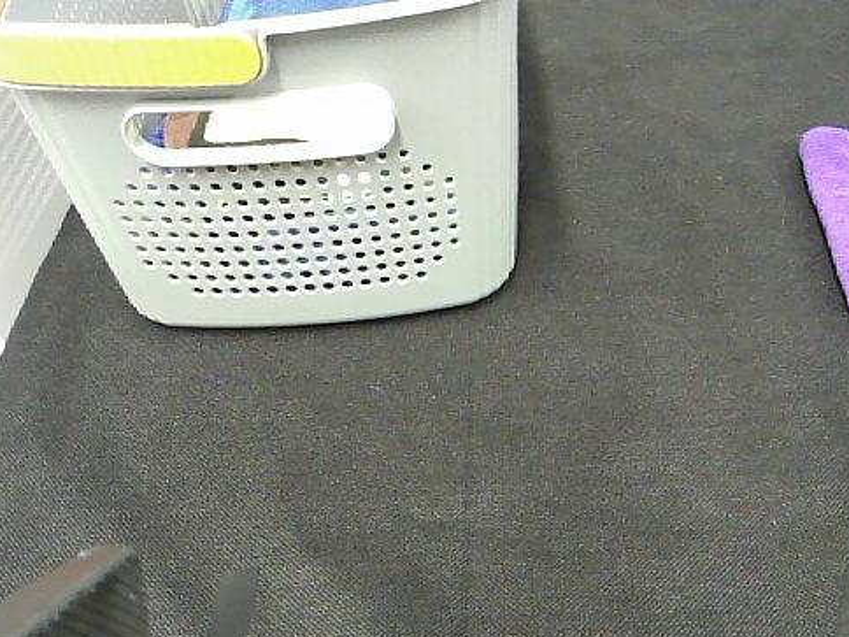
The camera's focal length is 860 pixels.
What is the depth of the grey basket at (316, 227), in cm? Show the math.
Physical size ≈ 21.9 cm
Edges: (51, 164), (518, 164)
Size in pixels = 518 - 51 = 467 px
Depth = focal length · physical size / size in pixels = 860 · 21.9 / 467 = 40.3 cm
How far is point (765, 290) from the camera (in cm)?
49.5
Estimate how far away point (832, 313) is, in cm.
48.1
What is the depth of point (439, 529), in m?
0.41
